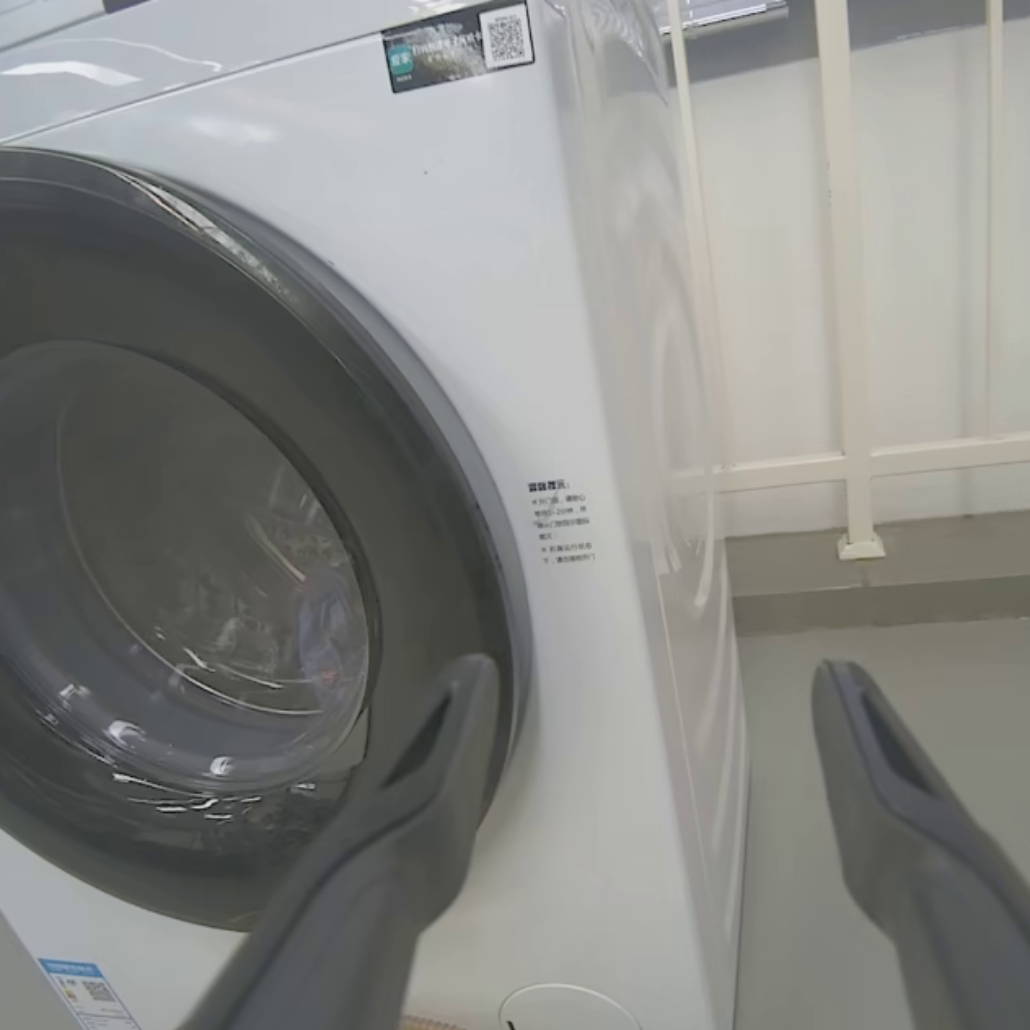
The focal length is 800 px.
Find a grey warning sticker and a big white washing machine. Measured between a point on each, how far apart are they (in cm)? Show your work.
Grey warning sticker: pixel (462, 44), depth ≈ 33.2 cm
Big white washing machine: pixel (165, 264), depth ≈ 35.6 cm
Offset across the image ≈ 16.2 cm
Depth offset = 35.6 − 33.2 = 2.4 cm
Straight-line distance = √(offset across the image² + depth offset²) = √(16.2² + 2.4²) = 16.4 cm
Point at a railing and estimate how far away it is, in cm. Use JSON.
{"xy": [853, 465], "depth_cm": 114.4}
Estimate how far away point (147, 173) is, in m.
0.372
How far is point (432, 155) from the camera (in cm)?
34.9
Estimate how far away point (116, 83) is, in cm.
36.4
